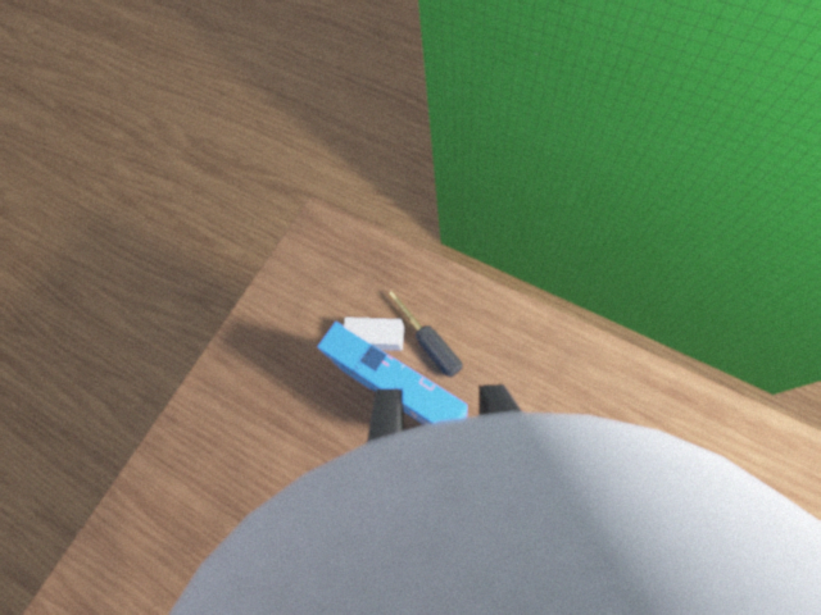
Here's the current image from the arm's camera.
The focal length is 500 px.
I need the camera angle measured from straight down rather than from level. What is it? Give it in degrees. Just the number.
20
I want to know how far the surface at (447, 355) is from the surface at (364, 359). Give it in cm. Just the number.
11.9
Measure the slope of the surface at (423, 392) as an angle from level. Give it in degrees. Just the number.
0
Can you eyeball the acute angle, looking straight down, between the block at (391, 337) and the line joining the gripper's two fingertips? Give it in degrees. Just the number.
6
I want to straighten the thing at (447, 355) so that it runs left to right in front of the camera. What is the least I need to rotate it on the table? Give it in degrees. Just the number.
52
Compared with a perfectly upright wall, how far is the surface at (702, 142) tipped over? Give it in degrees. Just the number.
0
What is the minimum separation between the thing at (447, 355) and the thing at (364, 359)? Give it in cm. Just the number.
2.8
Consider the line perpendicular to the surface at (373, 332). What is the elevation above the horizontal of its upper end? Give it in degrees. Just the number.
90
